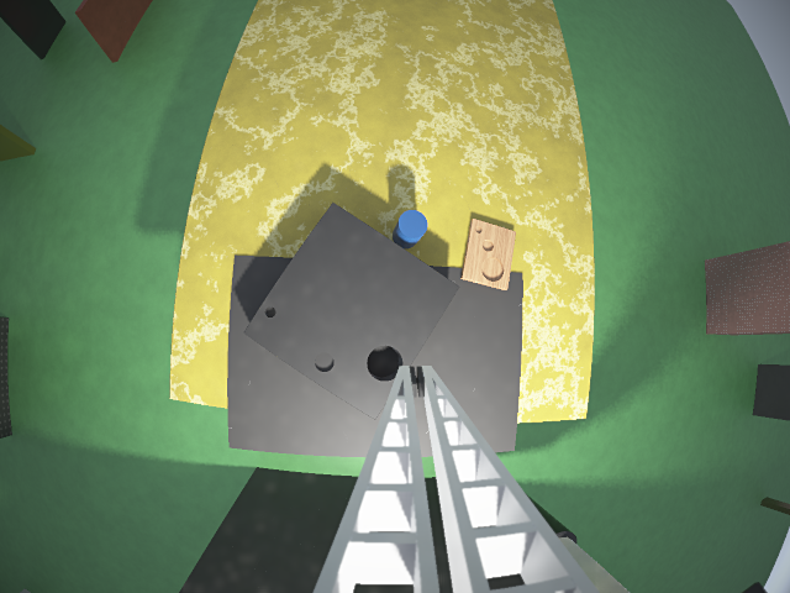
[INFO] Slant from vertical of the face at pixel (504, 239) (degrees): 90
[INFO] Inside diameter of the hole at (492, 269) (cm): 4
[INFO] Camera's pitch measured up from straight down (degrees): 9
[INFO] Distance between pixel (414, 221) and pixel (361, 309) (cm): 13
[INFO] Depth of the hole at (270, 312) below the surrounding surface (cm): 1
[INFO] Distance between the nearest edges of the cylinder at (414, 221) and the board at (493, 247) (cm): 7
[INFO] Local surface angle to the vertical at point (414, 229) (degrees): 89
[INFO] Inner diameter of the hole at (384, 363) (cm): 4
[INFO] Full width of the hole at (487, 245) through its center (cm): 2
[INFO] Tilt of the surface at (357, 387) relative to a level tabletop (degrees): 0
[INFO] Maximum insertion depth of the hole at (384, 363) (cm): 4
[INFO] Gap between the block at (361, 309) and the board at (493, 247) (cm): 3
